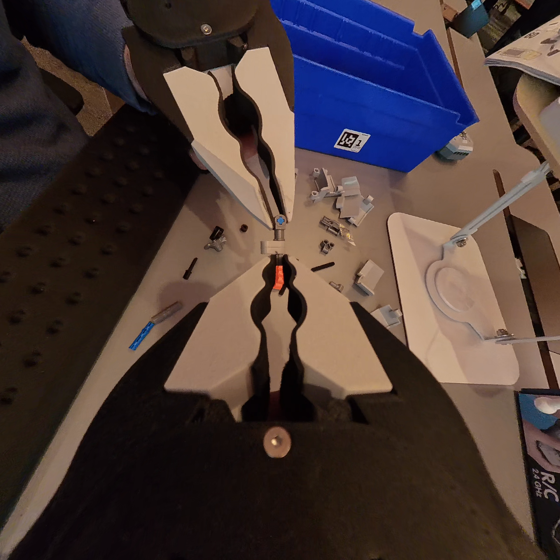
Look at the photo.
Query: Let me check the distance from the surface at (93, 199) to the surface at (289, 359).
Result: about 22.2 cm
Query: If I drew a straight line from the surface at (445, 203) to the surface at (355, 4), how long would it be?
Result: about 31.9 cm
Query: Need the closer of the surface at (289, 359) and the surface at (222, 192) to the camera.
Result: the surface at (289, 359)
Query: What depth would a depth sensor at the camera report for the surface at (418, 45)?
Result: about 38.3 cm
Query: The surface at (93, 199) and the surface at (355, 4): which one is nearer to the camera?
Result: the surface at (93, 199)
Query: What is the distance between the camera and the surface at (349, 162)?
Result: about 35.6 cm
